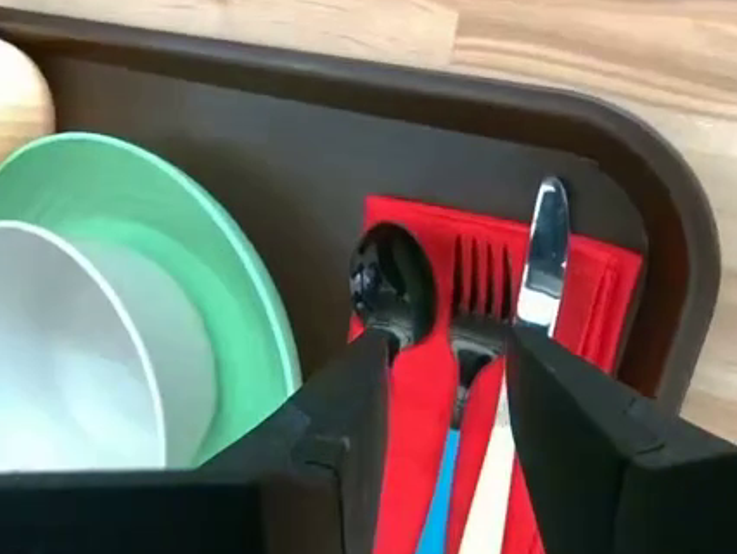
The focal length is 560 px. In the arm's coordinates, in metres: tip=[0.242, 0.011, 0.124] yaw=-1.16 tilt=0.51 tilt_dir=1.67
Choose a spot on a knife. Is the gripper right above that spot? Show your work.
Knife: at (542, 251)
Where the gripper would land: (569, 241)
Error right in the picture ≈ -0.010 m
Error up in the picture ≈ -0.005 m
Picture right, in the arm's axes = (cos(yaw), sin(yaw)) = (cos(-1.16), sin(-1.16)) = (0.399, -0.917)
Picture up, in the arm's axes = (-sin(yaw), cos(yaw)) = (0.917, 0.399)
Move = error right · picture right + error up · picture up = -0.010 · (0.399, -0.917) + (-0.005) · (0.917, 0.399) = (-0.009, 0.007) m
Target = tip + move = (0.242, 0.011) + (-0.009, 0.007) = (0.233, 0.018) m
Length of the move = √((-0.009)² + 0.007²) = 0.011 m
Lined up (within 0.02 m)? 0.011 < 0.02, so yes
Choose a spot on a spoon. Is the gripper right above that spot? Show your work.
Spoon: at (390, 277)
Where the gripper would land: (569, 241)
Error right in the picture ≈ -0.067 m
Error up in the picture ≈ -0.018 m
Picture right, in the arm's axes = (cos(yaw), sin(yaw)) = (cos(-1.16), sin(-1.16)) = (0.399, -0.917)
Picture up, in the arm's axes = (-sin(yaw), cos(yaw)) = (0.917, 0.399)
Move = error right · picture right + error up · picture up = -0.067 · (0.399, -0.917) + (-0.018) · (0.917, 0.399) = (-0.043, 0.054) m
Target = tip + move = (0.242, 0.011) + (-0.043, 0.054) = (0.199, 0.065) m
Length of the move = √((-0.043)² + 0.054²) = 0.069 m
Lined up (within 0.02 m)? 0.069 ≥ 0.02, so no
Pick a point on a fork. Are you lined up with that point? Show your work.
Fork: at (474, 277)
Where the gripper would land: (569, 241)
Error right in the picture ≈ -0.037 m
Error up in the picture ≈ -0.019 m
Picture right, in the arm's axes = (cos(yaw), sin(yaw)) = (cos(-1.16), sin(-1.16)) = (0.399, -0.917)
Picture up, in the arm's axes = (-sin(yaw), cos(yaw)) = (0.917, 0.399)
Move = error right · picture right + error up · picture up = -0.037 · (0.399, -0.917) + (-0.019) · (0.917, 0.399) = (-0.032, 0.026) m
Target = tip + move = (0.242, 0.011) + (-0.032, 0.026) = (0.210, 0.037) m
Length of the move = √((-0.032)² + 0.026²) = 0.041 m
Lined up (within 0.02 m)? 0.041 ≥ 0.02, so no
